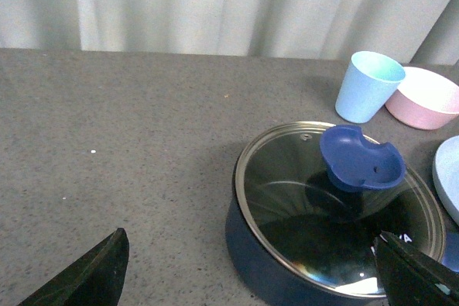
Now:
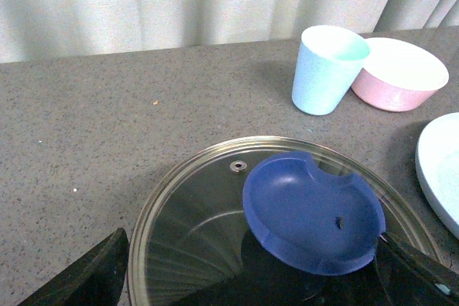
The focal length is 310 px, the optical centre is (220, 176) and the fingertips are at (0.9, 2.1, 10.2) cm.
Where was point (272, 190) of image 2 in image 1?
[336, 145]
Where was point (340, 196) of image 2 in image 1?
[378, 154]
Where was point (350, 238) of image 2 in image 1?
[382, 177]
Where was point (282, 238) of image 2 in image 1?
[341, 169]
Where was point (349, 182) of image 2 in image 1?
[385, 147]
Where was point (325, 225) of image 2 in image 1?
[367, 168]
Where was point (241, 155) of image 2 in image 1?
[306, 132]
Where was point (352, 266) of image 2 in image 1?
[381, 188]
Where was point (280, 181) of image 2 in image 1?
[341, 140]
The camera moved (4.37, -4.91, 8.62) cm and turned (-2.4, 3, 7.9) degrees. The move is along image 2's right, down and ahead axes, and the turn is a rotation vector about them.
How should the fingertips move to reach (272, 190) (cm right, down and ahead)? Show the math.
Same point in image 1: (336, 145)
Lens distortion: small
Without the rotation = (336, 145) rotated by (2.4, -3, -7.9) degrees = (312, 118)
Parallax in y = 118 − 190 = -72 px
Pixels from centre = 118 − 176 = -58 px
Depth = (focal length × move down − pixels from centre × move ahead) ÷ parallax = (310 × (-4.91) − (-58) × 8.62) ÷ (-72) = (-1522.1 − (-499.96)) ÷ (-72) = -1022.14 ÷ (-72) = 14.2 cm
Right of the camera = (x − centre x) × depth ÷ focal length = (272 − 220) × 14.2 ÷ 310 = 2.4 cm
Down from the camera = (y − centre y) × depth ÷ focal length = (190 − 176) × 14.2 ÷ 310 = 0.6 cm
Offset = (right, down, depth) − fingertips = (2.4, 0.6, 14.2) − (0.9, 2.1, 10.2) = (1.5, -1.5, 4.0) cm
Would closing now pinch that exact spot? no
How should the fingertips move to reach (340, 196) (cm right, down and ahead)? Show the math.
Same point in image 1: (378, 154)
Lens distortion: small
Without the rotation = (378, 154) rotated by (2.4, -3, -7.9) degrees = (354, 122)
Parallax in y = 122 − 196 = -74 px
Pixels from centre = 122 − 176 = -54 px
Depth = (focal length × move down − pixels from centre × move ahead) ÷ parallax = (310 × (-4.91) − (-54) × 8.62) ÷ (-74) = (-1522.1 − (-465.48)) ÷ (-74) = -1056.62 ÷ (-74) = 14.3 cm
Right of the camera = (x − centre x) × depth ÷ focal length = (340 − 220) × 14.3 ÷ 310 = 5.5 cm
Down from the camera = (y − centre y) × depth ÷ focal length = (196 − 176) × 14.3 ÷ 310 = 0.9 cm
Offset = (right, down, depth) − fingertips = (5.5, 0.9, 14.3) − (0.9, 2.1, 10.2) = (4.6, -1.2, 4.1) cm
Would closing now pinch that exact spot? no
